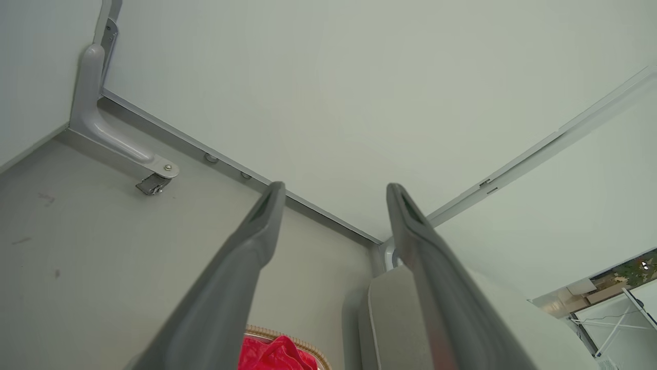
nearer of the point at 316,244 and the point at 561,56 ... the point at 561,56
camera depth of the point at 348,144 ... 66.0 cm
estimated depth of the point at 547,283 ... 120.4 cm
